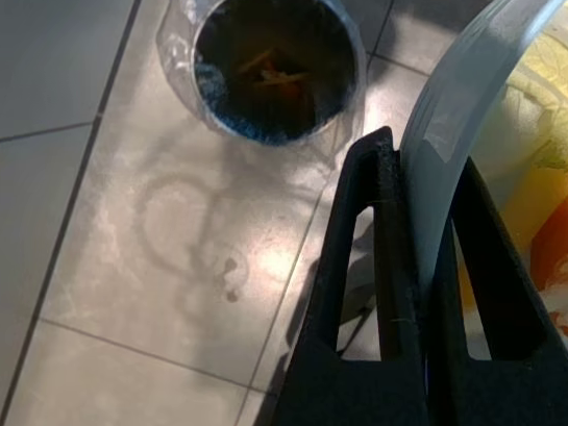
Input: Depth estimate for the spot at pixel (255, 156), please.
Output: about 110.6 centimeters
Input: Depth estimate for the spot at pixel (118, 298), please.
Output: about 116.3 centimeters
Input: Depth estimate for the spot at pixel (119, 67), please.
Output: about 108.5 centimeters
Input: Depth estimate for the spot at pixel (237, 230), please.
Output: about 113.1 centimeters
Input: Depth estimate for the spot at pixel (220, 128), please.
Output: about 81.3 centimeters
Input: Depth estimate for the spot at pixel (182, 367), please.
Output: about 118.4 centimeters
